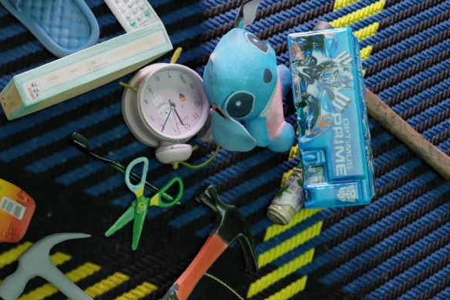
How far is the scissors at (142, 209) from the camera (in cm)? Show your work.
Edges: (147, 158), (107, 237)
Physical span across the view ≈ 11.7 cm
Span in the image = √((147 - 107)² + (237 - 158)²) = 89 px
Focal length ≈ 700 px
Distance from the camera = focal length · physical span / span in the image = 700 · 11.7 / 89 = 92.0 cm
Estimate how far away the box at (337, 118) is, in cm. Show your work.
Edges: (322, 30), (341, 207)
Physical span across the view ≈ 25.5 cm
Span in the image = √((341 - 322)² + (207 - 30)²) = 178 px
Distance from the camera = focal length · physical span / span in the image = 700 · 25.5 / 178 = 100.3 cm
